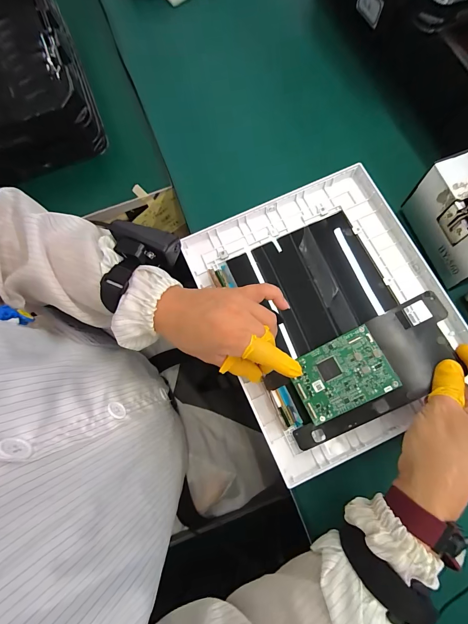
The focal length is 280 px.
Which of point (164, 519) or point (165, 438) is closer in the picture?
point (164, 519)

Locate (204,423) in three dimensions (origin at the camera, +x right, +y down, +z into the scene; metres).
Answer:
(-0.049, 0.190, 0.471)

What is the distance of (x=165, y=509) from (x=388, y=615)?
200mm

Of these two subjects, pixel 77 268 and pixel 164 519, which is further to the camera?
pixel 77 268

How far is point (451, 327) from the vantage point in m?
0.310

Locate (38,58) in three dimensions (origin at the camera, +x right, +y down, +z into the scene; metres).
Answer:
(-0.284, -0.370, 0.460)

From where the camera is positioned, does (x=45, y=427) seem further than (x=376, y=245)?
No

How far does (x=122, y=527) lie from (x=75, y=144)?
482 millimetres

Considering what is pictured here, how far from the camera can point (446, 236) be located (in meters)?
0.307

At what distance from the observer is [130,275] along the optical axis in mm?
291

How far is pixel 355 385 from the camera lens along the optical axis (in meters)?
0.275

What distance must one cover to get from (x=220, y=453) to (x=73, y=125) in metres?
0.513

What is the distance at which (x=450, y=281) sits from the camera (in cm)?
31.7

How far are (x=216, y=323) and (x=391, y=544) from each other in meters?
0.215

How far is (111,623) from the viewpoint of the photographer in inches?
7.05

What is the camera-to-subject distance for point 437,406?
8.86 inches

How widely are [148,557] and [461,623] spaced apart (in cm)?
41.4

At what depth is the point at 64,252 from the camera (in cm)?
30.3

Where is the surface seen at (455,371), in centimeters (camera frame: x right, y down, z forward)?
(20.1, 5.5, 24.2)

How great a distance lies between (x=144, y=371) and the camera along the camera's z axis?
0.377 meters

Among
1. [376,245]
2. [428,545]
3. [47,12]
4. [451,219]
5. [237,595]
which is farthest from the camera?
[47,12]

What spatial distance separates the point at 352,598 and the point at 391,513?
6.4 cm

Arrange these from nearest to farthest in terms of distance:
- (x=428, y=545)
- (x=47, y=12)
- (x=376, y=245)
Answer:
(x=428, y=545)
(x=376, y=245)
(x=47, y=12)
